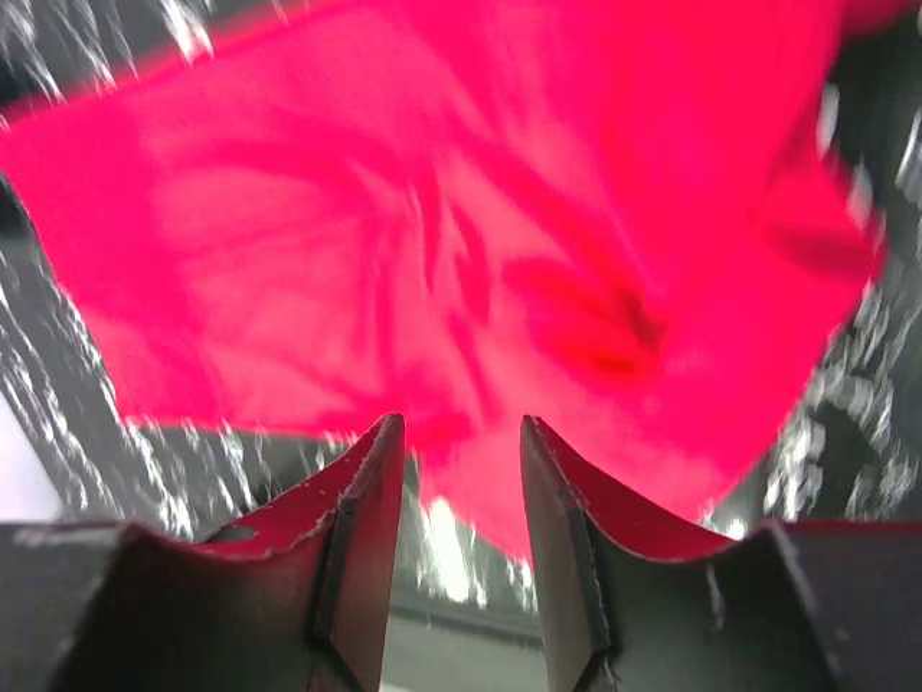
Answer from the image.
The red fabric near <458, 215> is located 21.0 cm from the end effector's fingertips.
